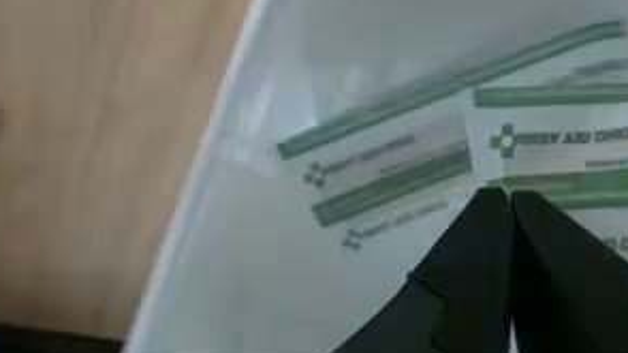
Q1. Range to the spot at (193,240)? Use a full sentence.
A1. The estimated depth of the spot at (193,240) from the camera is 182 millimeters.

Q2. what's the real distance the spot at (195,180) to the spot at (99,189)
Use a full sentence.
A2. The straight-line distance between the spot at (195,180) and the spot at (99,189) is 23 millimeters.

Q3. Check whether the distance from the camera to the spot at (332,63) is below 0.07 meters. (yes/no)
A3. no

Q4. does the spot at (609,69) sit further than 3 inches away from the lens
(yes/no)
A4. yes

